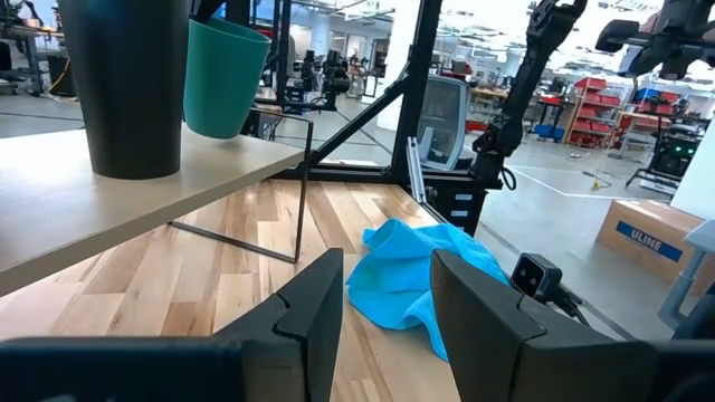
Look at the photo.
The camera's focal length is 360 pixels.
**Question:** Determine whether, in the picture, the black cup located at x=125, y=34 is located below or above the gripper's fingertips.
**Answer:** above

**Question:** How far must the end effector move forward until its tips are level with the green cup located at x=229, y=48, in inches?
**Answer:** about 9.4 inches

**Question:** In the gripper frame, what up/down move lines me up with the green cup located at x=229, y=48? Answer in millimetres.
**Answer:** 75 millimetres up

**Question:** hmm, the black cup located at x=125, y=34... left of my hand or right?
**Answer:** left

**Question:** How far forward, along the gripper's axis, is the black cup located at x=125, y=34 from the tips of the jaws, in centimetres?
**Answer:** about 13.9 centimetres

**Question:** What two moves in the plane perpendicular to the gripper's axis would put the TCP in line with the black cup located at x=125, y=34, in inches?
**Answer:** 5.9 inches to the left / 3.1 inches up

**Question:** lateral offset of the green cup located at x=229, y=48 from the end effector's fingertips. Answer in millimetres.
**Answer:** 123 millimetres to the left

